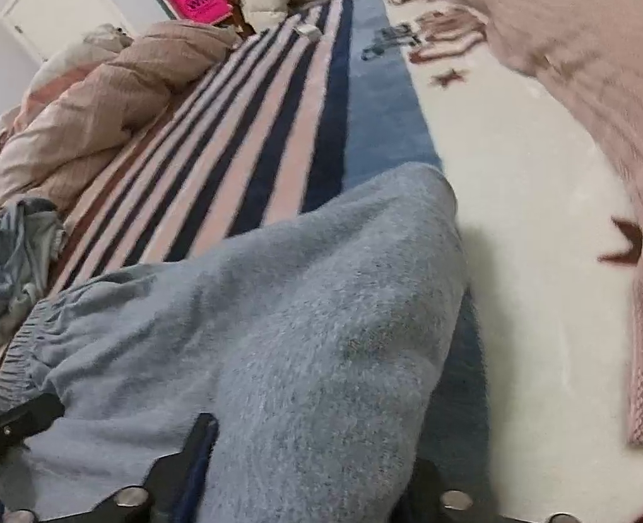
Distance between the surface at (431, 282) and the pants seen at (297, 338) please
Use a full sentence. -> The segment joining the surface at (431, 282) and the pants seen at (297, 338) has a length of 45 mm.
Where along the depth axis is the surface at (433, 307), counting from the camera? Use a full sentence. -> The distance between the lens and the surface at (433, 307) is 110 mm.
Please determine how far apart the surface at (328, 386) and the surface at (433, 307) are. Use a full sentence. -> The surface at (328, 386) and the surface at (433, 307) are 43 mm apart.
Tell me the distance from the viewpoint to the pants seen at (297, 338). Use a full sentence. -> The pants seen at (297, 338) lie at roughly 98 mm from the camera.
